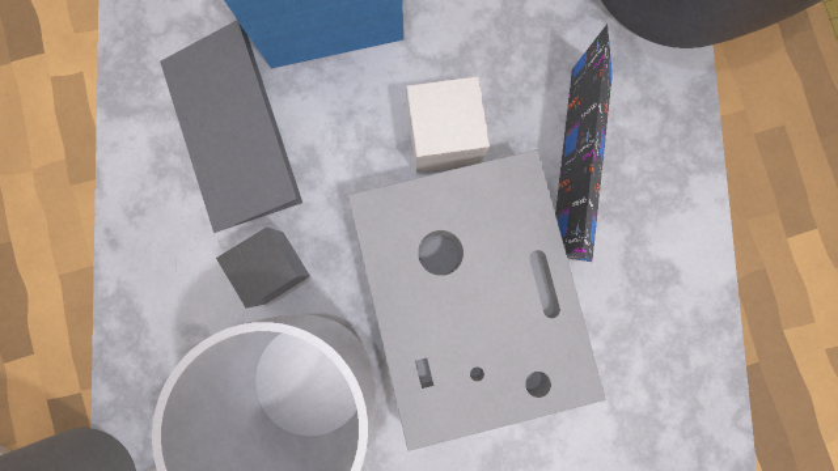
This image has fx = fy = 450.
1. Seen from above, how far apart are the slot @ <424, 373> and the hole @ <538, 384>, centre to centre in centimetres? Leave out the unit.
7
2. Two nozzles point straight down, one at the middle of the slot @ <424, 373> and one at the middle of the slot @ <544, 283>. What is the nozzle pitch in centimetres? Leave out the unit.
9
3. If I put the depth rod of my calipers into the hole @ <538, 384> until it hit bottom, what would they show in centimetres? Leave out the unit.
2
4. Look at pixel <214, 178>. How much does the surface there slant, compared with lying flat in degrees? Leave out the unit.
15
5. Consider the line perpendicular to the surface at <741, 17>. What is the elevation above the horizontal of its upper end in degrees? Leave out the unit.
7
